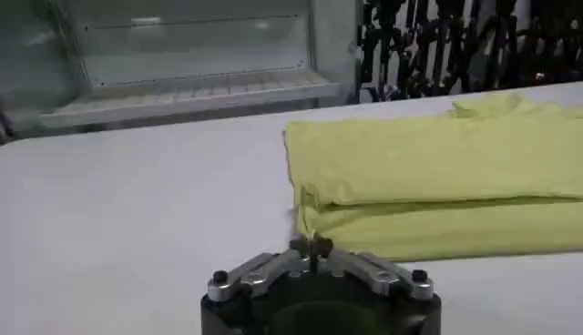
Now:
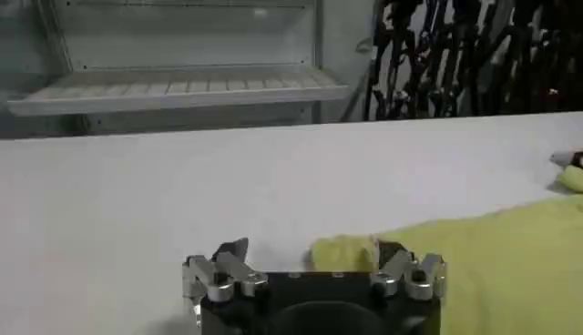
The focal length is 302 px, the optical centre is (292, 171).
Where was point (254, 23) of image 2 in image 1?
[252, 33]
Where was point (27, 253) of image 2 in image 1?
[79, 201]
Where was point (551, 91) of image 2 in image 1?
[538, 75]
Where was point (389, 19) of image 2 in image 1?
[375, 19]
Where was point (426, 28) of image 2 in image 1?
[408, 25]
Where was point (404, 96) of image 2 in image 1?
[395, 89]
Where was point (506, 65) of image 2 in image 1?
[494, 54]
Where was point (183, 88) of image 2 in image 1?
[190, 95]
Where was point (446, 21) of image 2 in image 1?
[431, 17]
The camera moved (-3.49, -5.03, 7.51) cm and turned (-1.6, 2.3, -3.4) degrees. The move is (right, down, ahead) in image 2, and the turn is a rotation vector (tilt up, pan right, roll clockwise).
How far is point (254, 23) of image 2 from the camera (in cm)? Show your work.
Match in image 1: (252, 33)
Lens distortion: small
Corrected for the turn = (252, 33) rotated by (1.6, -2.3, 3.4) degrees = (248, 19)
Disparity in x = 248 - 254 = -6 px, too small to triangulate
Depth by eye ≈ 110.6 cm
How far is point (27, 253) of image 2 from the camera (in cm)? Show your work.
Match in image 1: (79, 201)
Lens distortion: small
Corrected for the turn = (79, 201) rotated by (1.6, -2.3, 3.4) degrees = (60, 180)
Disparity in y = 180 - 253 = -73 px
Pixels from centre = 180 - 171 = 9 px
Depth = (focal length × move down - pixels from centre × move ahead) / disparity = (302 × (-5.03) - 9 × 7.51) / (-73) = (-1519.06 - 67.59) / (-73) = -1586.65 / (-73) = 21.7 cm
